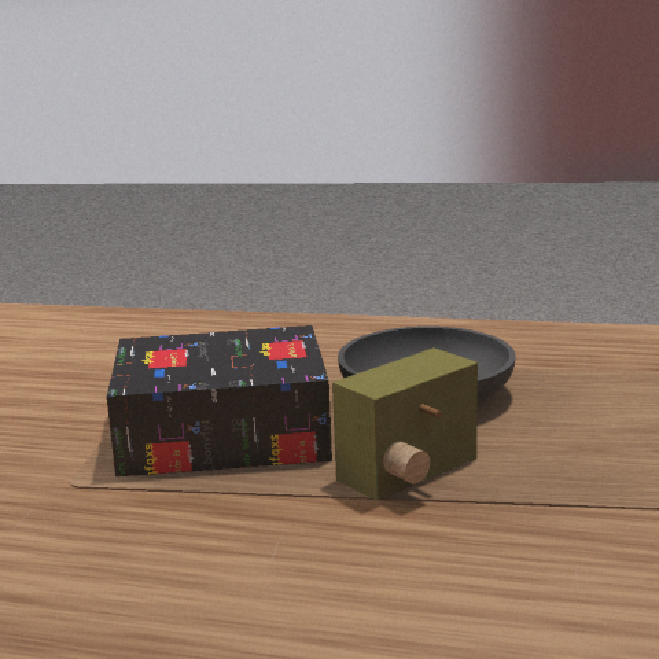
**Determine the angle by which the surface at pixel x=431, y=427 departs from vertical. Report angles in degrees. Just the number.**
0

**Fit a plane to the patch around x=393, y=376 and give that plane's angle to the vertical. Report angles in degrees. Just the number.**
90

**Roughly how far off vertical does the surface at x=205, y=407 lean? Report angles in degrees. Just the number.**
0

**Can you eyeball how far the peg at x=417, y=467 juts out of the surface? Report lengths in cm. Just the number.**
2.0

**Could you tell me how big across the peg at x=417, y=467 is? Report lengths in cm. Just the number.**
2.1

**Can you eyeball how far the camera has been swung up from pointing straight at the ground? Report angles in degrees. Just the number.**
71

